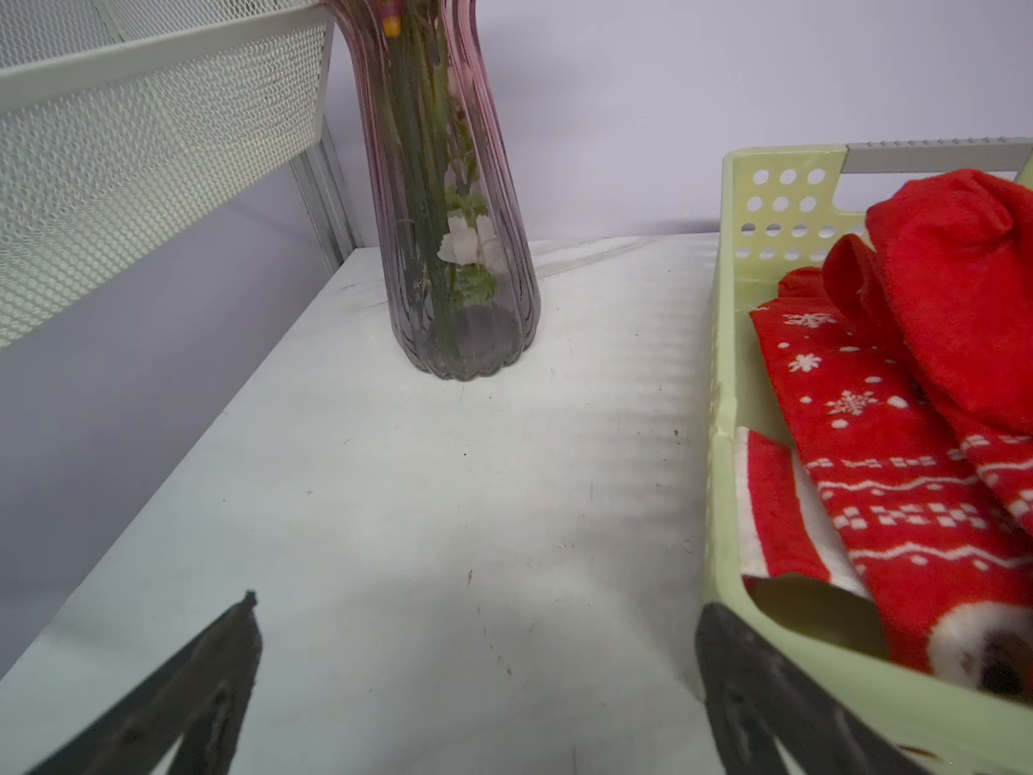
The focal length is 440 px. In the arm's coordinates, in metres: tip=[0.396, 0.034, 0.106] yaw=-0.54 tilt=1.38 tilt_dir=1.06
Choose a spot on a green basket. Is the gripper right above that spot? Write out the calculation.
Green basket: at (968, 733)
Going straight down, the gripper lands at: (521, 751)
Gap right in the image ≈ 0.084 m
Gap up in the image ≈ -0.020 m (measured parallel to the ground, though from here the point appears above the landing spot)
Image right, in the arm's axes = (cos(yaw), sin(yaw)) = (cos(-0.54), sin(-0.54)) = (0.858, -0.514)
Image up, in the arm's axes = (-sin(yaw), cos(yaw)) = (0.514, 0.858)
Move = gap right × image right + gap up × image up = 0.084 × (0.858, -0.514) + (-0.020) × (0.514, 0.858) = (0.062, -0.060) m
Goal = tip + move = (0.396, 0.034) + (0.062, -0.060) = (0.458, -0.026) m
Distance to move = √(0.062² + (-0.060)²) = 0.086 m
Lined up (within 0.02 m)? 0.086 ≥ 0.02, so no
